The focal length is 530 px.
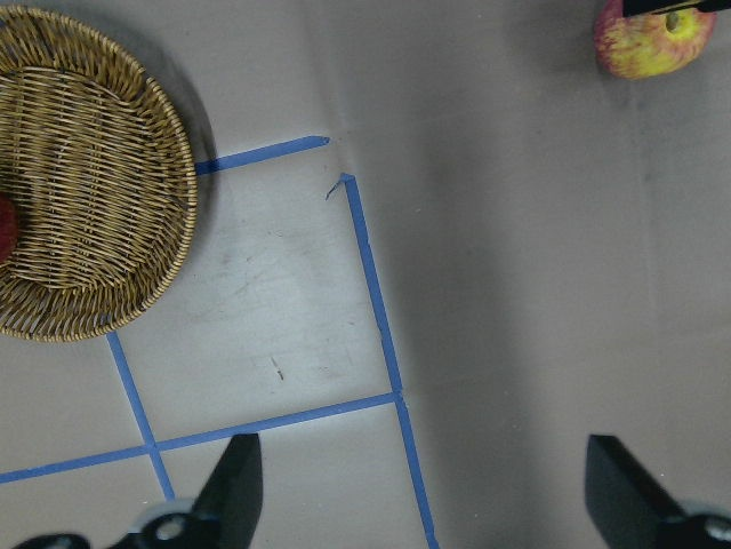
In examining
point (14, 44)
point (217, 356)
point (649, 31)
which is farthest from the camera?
point (217, 356)

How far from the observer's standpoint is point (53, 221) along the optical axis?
0.44 meters

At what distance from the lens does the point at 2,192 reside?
43.4cm

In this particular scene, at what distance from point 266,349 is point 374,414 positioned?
0.12m

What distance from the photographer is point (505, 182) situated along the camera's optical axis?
0.44 metres

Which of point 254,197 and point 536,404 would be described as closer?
point 254,197

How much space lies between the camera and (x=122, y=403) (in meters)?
0.49

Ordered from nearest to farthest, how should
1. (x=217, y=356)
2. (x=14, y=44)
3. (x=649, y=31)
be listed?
(x=649, y=31), (x=14, y=44), (x=217, y=356)

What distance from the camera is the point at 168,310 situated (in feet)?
1.54

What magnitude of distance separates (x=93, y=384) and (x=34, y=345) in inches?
2.38

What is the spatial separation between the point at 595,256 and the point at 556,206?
5.9 cm

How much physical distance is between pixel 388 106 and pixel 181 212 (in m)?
0.18

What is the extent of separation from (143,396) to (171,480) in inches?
3.69

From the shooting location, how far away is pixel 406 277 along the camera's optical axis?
466 millimetres

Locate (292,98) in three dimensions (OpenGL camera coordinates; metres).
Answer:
(-0.065, 0.138, -0.421)

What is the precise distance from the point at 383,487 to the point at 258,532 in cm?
13.5

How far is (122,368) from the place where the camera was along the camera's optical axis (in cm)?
48.5

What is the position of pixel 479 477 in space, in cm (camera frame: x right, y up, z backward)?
(10.2, -19.9, -52.3)

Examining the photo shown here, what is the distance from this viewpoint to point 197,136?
42.9cm

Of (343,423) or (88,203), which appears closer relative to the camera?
(88,203)

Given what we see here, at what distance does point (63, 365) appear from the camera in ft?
1.58

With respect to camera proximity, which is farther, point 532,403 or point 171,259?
point 532,403

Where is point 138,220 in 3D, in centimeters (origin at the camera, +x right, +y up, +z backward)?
(-19.8, 4.5, -44.7)
